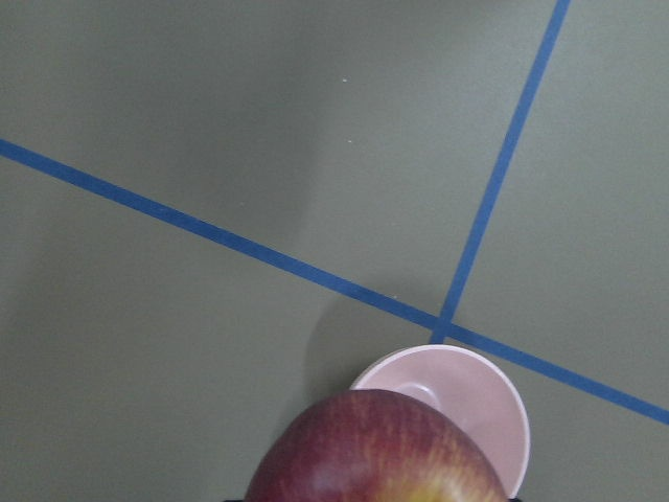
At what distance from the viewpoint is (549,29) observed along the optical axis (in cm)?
36.2

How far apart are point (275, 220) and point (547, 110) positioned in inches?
8.54

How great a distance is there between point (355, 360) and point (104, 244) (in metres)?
0.187

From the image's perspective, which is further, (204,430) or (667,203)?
(667,203)

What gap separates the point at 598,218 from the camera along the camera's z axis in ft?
1.192

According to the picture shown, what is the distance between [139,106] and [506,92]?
0.852ft

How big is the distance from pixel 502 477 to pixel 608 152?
0.247 m

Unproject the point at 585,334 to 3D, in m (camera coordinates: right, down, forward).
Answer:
(0.187, 0.060, 0.361)

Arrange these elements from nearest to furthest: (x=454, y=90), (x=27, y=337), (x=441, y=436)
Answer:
1. (x=441, y=436)
2. (x=27, y=337)
3. (x=454, y=90)

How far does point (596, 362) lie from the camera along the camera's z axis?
36.1cm

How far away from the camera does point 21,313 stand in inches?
12.34

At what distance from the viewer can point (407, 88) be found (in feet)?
1.141

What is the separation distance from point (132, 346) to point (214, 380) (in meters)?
0.059

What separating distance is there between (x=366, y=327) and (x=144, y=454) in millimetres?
170

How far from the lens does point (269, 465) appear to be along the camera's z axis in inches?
5.80

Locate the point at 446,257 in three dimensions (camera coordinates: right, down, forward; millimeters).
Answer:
(81, 3, 349)

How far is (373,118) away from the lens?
0.344m

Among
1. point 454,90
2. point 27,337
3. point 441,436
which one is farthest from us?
point 454,90

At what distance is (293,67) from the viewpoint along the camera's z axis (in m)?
0.338

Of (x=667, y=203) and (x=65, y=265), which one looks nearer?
(x=65, y=265)

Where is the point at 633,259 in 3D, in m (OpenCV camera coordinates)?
(0.227, 0.005, 0.366)

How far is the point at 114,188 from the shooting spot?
321mm
